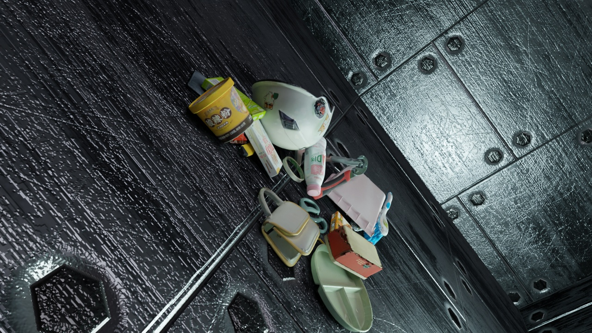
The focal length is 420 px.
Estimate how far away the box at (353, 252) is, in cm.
110.7
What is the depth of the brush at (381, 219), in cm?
151.4
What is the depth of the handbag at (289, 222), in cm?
97.8
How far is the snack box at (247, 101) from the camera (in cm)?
108.2
